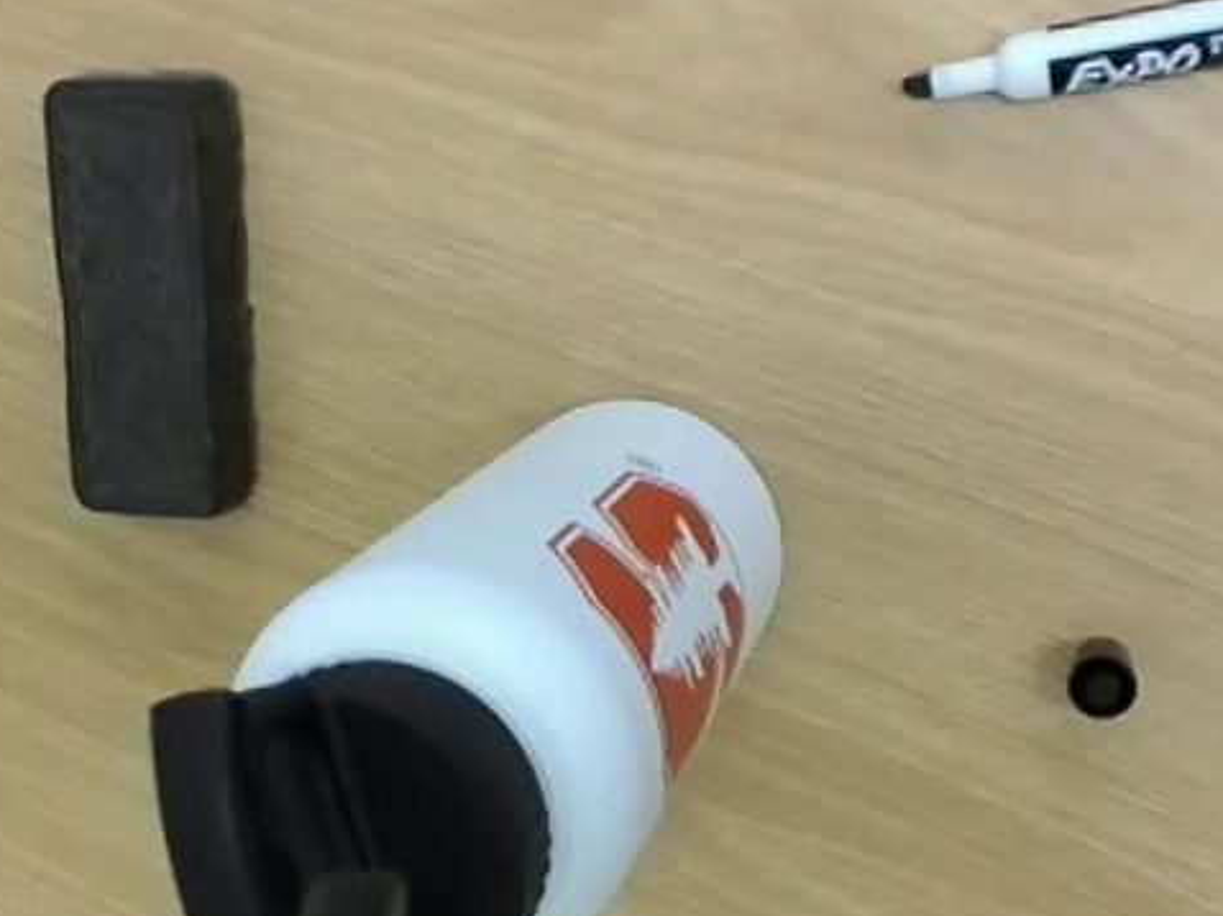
If the image is rotated 180 degrees, which side of the small black cap @ (x=1101, y=676) does the dark eraser end up on: left or right?
Answer: right
Which way, right or left in the camera view, would the small black cap @ (x=1101, y=676) need to slide to close the horizontal gap with the dark eraser?
Answer: left
In pixel coordinates with the origin at the top-left and y increasing downward, which has the smaller y value: the small black cap @ (x=1101, y=676) or the dark eraser?
Answer: the dark eraser
Does a band rising from the image's bottom edge touch the small black cap @ (x=1101, y=676) before it touches the dark eraser?
Answer: yes
